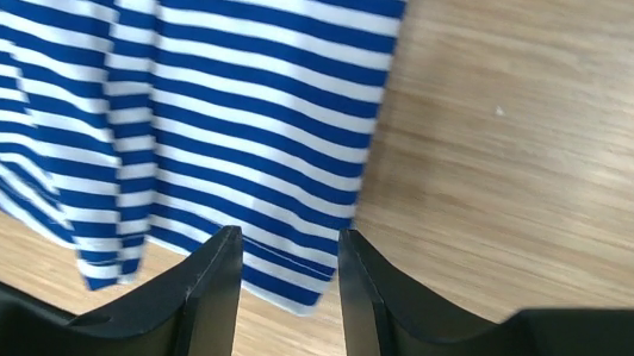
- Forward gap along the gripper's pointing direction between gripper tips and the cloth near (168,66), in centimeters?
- about 4.7 centimetres
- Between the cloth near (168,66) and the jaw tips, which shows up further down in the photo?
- the jaw tips
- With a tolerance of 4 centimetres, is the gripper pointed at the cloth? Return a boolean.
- false
